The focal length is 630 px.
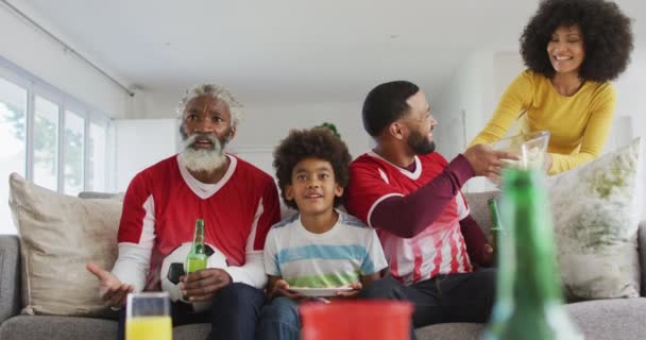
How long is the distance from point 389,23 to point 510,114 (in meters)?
3.92

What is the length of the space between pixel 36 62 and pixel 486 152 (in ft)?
18.0

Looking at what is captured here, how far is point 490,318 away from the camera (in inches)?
63.9

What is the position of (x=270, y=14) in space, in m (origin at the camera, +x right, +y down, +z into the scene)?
(-0.48, -1.43, 5.80)

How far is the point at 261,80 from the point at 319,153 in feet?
21.7

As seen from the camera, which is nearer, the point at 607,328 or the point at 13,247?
the point at 607,328

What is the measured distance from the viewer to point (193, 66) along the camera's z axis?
25.0ft

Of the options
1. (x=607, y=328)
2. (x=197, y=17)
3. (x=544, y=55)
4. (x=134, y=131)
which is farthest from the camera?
(x=134, y=131)

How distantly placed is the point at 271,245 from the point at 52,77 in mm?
5254

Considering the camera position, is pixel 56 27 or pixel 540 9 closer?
pixel 540 9

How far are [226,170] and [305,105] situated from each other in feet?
27.1

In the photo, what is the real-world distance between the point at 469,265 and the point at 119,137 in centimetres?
713

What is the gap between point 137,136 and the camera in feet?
27.2

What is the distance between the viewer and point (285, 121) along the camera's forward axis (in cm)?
1020

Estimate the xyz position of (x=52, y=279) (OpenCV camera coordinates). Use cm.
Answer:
(-77, 31, 180)

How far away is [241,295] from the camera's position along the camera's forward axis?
1.51 meters

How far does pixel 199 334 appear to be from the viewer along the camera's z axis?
165 cm

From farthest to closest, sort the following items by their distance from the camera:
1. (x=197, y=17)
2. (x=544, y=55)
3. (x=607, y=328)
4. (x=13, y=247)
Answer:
(x=197, y=17)
(x=544, y=55)
(x=13, y=247)
(x=607, y=328)

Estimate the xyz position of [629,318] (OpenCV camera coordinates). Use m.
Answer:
(0.72, 0.35, 1.50)

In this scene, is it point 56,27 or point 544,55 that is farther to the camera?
point 56,27

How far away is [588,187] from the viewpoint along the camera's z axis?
5.74ft

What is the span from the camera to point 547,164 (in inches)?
81.1

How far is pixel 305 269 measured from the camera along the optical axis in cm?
181
